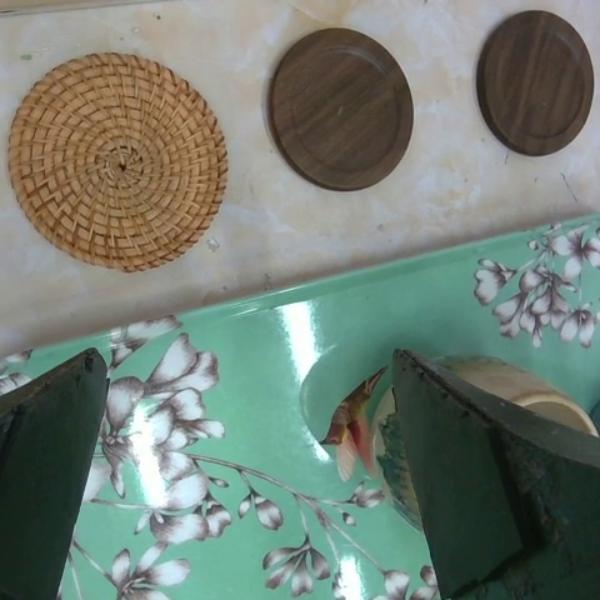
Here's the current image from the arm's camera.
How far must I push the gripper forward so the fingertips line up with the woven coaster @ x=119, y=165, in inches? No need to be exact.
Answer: Approximately 5 in
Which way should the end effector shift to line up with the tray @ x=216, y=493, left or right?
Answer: Left
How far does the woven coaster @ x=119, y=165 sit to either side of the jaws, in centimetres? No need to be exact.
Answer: Left 7 cm
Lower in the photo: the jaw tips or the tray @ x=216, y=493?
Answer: The tray @ x=216, y=493
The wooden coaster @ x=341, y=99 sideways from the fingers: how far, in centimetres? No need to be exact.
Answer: Right 5 cm
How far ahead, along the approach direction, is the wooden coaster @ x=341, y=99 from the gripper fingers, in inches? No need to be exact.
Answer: Approximately 7 in
